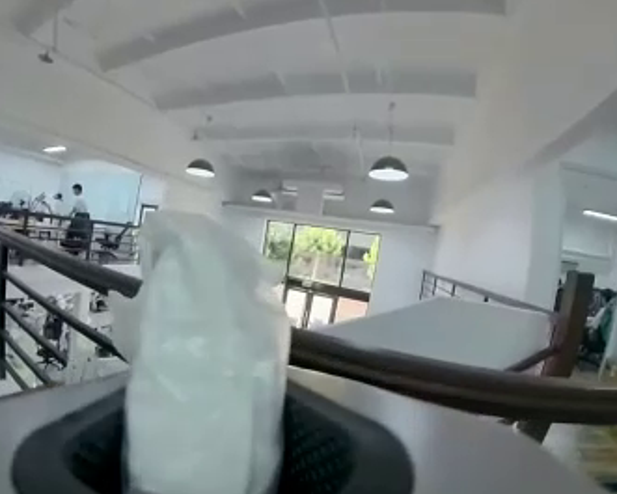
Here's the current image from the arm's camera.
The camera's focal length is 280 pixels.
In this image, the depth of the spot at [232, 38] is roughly two hundred ninety-nine centimetres.
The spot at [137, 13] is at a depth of two hundred thirty-two centimetres.
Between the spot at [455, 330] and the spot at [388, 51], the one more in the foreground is the spot at [455, 330].
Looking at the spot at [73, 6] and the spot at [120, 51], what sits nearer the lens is the spot at [73, 6].
